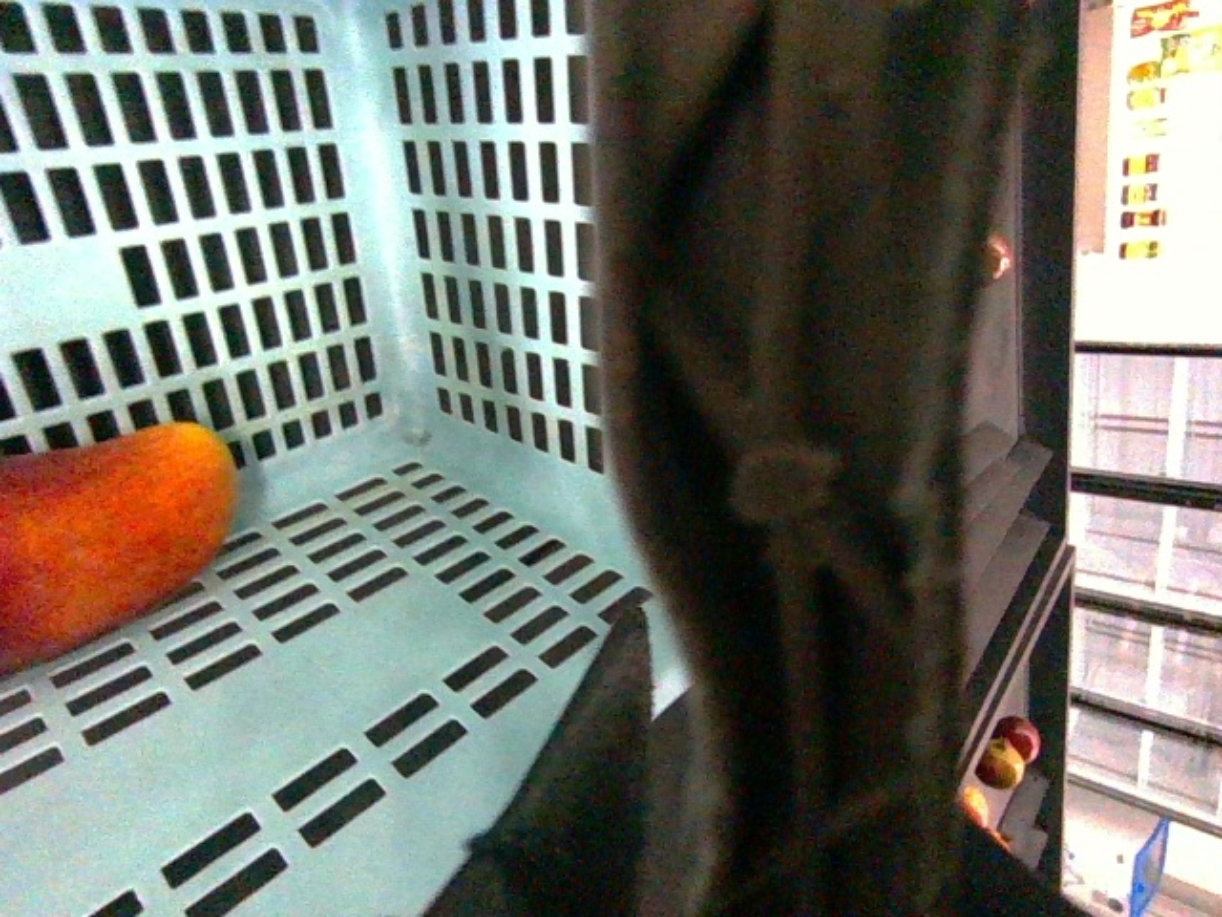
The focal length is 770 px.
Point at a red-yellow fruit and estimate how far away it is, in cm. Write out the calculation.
Pixel: (111, 524)
Opposite edges: (91, 446), (129, 620)
Size in pixels = √((129 − 91)² + (620 − 446)²) = 178 px
True size ≈ 5.8 cm
Depth = focal length × true size / size in pixels = 770 × 5.8 / 178 = 25.1 cm
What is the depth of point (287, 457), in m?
0.313
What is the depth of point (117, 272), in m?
0.255
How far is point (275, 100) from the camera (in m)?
0.279
